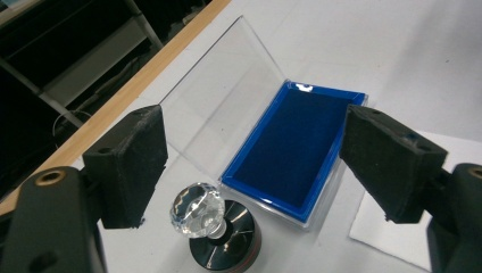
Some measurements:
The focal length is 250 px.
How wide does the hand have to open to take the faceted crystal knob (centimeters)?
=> 3.2 centimetres
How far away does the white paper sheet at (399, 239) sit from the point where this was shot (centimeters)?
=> 16.4 centimetres
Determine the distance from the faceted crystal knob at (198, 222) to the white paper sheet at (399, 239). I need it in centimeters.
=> 13.5 centimetres
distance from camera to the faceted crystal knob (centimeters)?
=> 14.0 centimetres
